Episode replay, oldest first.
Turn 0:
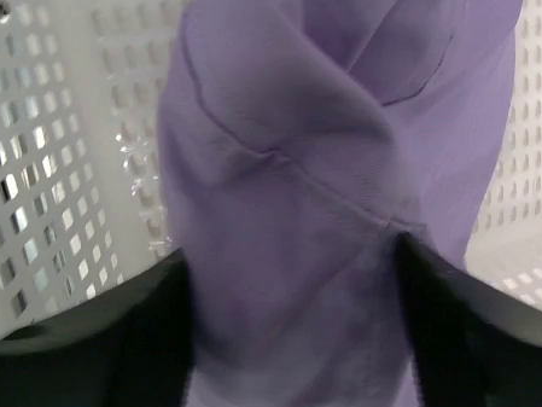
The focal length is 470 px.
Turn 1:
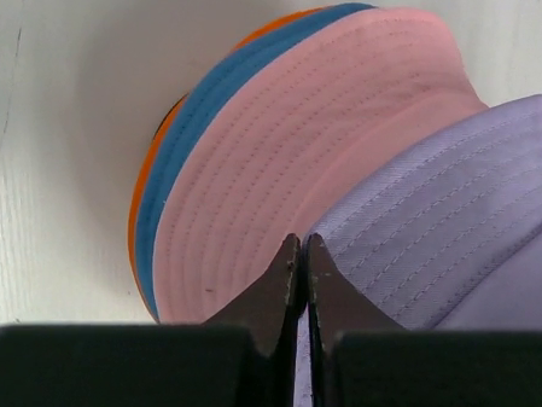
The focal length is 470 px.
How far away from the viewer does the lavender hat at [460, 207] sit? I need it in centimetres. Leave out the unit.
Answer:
16.4
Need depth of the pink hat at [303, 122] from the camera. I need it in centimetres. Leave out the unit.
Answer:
19.6
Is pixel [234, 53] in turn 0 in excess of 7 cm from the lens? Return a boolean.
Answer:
True
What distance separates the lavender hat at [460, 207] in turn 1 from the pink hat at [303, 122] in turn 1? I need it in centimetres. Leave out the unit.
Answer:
7.2
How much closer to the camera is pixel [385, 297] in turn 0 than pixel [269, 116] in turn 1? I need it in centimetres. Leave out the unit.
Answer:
6.9
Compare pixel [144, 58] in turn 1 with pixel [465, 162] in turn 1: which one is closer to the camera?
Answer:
pixel [465, 162] in turn 1
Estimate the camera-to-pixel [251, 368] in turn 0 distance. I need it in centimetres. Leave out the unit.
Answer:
12.8
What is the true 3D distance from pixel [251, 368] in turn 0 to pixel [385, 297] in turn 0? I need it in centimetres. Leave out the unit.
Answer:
4.1
